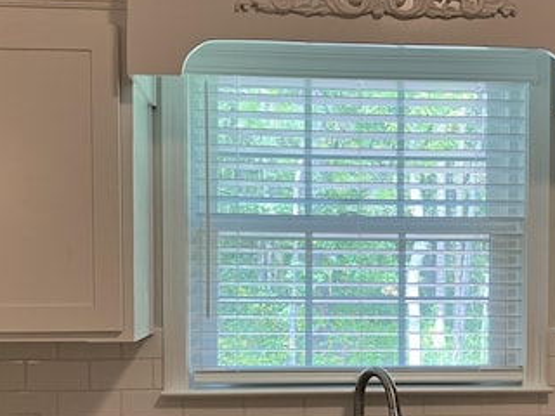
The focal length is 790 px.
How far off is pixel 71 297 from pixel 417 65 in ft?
3.75

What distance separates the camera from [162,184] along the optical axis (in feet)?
7.36

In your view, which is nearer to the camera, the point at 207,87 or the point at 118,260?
the point at 118,260

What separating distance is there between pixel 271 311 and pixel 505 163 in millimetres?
810

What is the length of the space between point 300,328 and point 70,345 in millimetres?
634

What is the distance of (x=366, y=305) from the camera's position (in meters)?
2.26

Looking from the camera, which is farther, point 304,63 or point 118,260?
point 304,63

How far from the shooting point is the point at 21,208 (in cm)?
193

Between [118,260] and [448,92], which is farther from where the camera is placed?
[448,92]

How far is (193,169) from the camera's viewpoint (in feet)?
7.51

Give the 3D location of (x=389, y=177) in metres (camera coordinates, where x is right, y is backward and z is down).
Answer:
(0.33, -2.29, -0.09)

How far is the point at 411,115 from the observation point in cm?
230

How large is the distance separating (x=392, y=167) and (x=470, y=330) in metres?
0.53

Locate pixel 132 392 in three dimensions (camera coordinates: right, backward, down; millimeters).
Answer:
(-399, -2195, 511)

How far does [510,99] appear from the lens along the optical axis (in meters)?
2.30

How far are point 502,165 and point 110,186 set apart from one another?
1.12 m

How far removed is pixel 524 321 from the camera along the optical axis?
224 cm

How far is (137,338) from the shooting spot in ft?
6.44

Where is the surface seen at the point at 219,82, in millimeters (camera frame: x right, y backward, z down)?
(-160, -2303, -352)

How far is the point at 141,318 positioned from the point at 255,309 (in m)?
0.36

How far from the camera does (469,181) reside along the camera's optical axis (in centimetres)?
229
